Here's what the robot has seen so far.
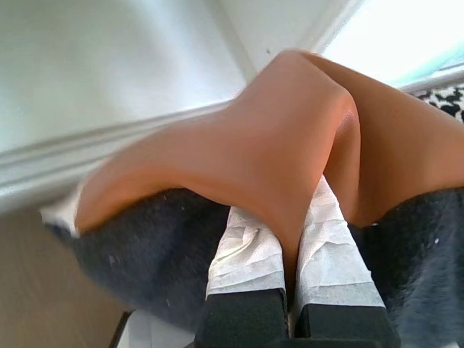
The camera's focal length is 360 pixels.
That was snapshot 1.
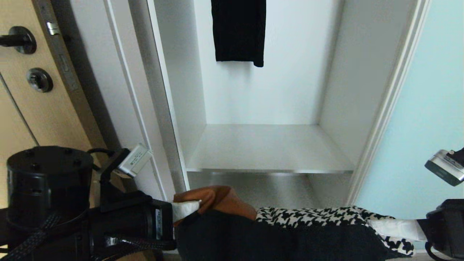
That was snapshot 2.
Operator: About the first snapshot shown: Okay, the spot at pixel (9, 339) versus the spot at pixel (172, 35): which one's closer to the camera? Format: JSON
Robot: {"estimate": "spot at pixel (9, 339)"}
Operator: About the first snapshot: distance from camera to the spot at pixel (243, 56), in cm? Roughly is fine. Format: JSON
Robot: {"estimate_cm": 109}
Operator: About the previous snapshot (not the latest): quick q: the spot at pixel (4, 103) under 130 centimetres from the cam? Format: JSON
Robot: {"estimate": true}
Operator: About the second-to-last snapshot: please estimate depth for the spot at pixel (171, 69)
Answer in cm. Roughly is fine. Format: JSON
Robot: {"estimate_cm": 105}
